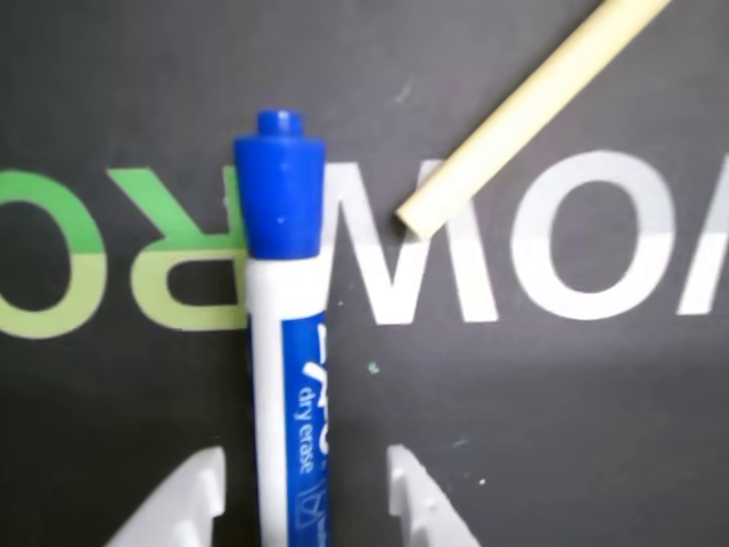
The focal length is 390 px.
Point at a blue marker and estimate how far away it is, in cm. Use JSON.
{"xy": [288, 341], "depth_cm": 8.0}
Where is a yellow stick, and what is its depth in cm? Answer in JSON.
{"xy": [525, 108], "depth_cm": 8.0}
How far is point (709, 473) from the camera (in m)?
0.109
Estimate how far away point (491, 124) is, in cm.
8.2
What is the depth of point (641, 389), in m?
0.103
